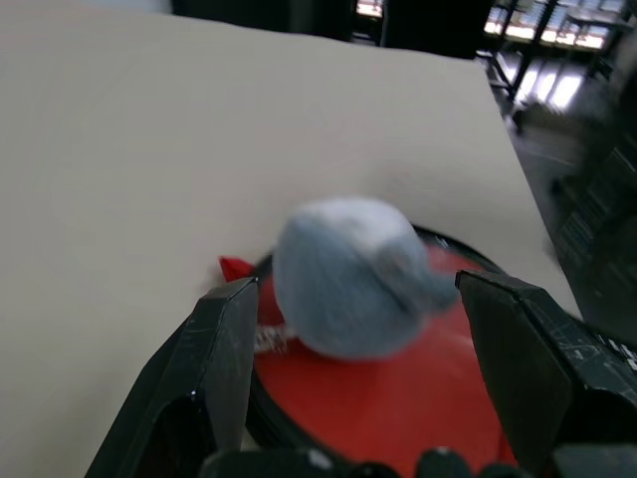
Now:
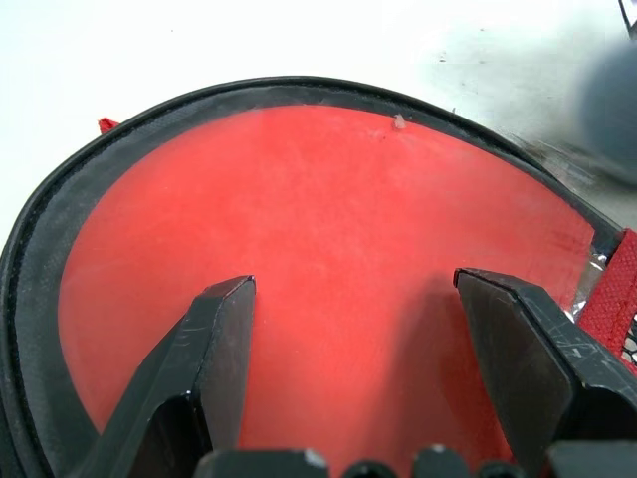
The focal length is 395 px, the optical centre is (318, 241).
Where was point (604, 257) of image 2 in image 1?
hidden
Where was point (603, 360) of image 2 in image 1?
on the gripper
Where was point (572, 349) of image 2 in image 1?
on the gripper
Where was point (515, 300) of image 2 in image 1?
on the gripper
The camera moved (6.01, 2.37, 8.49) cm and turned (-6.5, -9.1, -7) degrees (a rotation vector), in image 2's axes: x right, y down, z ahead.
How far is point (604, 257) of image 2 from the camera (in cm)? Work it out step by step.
Match in image 1: hidden, so can't triangulate
Estimated depth ≈ 11.9 cm
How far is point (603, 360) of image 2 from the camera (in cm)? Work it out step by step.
Match in image 1: it moves with the camera, so can't triangulate
Estimated depth ≈ 6.2 cm
